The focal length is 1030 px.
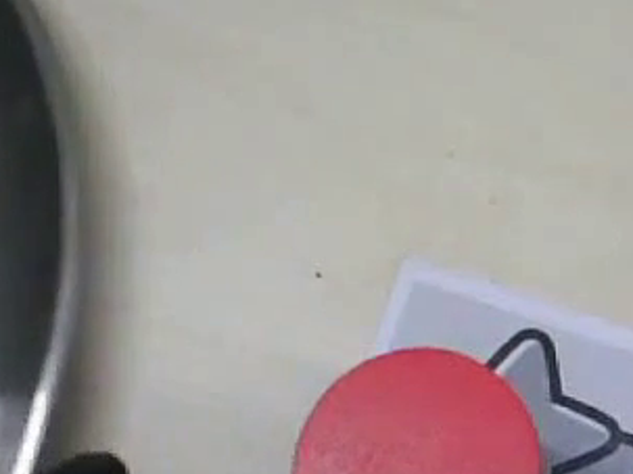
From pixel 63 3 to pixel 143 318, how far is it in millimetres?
80

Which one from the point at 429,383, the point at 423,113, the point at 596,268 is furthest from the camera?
the point at 423,113

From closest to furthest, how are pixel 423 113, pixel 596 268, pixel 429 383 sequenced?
pixel 429 383
pixel 596 268
pixel 423 113

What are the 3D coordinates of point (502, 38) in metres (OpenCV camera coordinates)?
(0.040, -0.043, 0.221)

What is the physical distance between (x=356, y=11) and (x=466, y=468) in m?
0.126

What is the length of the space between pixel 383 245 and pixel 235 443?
0.049 metres

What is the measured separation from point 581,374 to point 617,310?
1.5 cm

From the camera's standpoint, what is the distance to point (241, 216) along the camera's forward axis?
0.216 m

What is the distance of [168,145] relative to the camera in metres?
0.226

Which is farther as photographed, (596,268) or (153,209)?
(153,209)

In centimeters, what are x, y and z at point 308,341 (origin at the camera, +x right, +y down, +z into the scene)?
(-0.2, 2.1, 20.3)

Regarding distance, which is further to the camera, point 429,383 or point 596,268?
point 596,268

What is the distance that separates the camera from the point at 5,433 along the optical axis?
19.7 cm

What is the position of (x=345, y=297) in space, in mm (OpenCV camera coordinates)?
(6, 12, 205)

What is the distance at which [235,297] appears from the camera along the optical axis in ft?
0.689

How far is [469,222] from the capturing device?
0.677ft

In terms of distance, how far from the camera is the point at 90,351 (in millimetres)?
211

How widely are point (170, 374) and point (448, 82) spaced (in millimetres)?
84

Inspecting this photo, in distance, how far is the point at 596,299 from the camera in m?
0.195

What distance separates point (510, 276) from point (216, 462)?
2.64 inches

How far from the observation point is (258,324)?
0.678 ft

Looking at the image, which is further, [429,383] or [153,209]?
[153,209]

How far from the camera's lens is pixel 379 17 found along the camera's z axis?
9.00 inches
